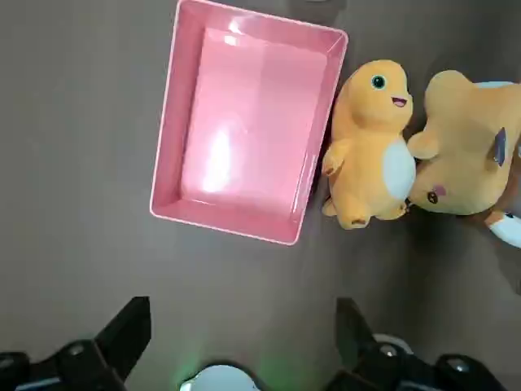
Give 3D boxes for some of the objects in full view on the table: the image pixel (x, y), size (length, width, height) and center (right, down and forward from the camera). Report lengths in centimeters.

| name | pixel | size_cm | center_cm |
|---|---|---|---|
| yellow dinosaur plush toy | [369, 164] | [23.4, 13.1, 12.4] | [16.0, -7.8, 49.9] |

